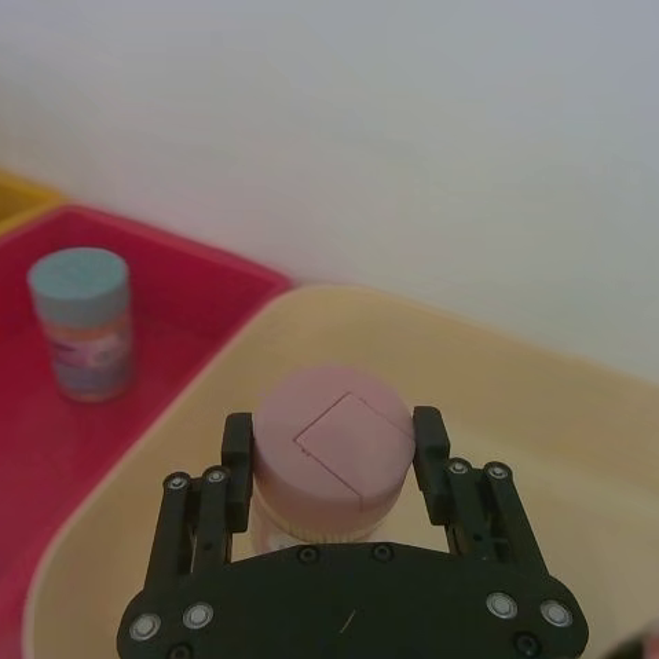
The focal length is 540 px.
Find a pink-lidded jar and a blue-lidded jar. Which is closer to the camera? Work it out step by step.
Pink-lidded jar: pixel (330, 442), depth ≈ 16.2 cm
Blue-lidded jar: pixel (81, 322), depth ≈ 27.5 cm
Depths: 16.2 < 27.5
Answer: pink-lidded jar
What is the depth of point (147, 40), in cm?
29.3
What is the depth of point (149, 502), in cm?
22.0
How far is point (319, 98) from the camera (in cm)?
27.1
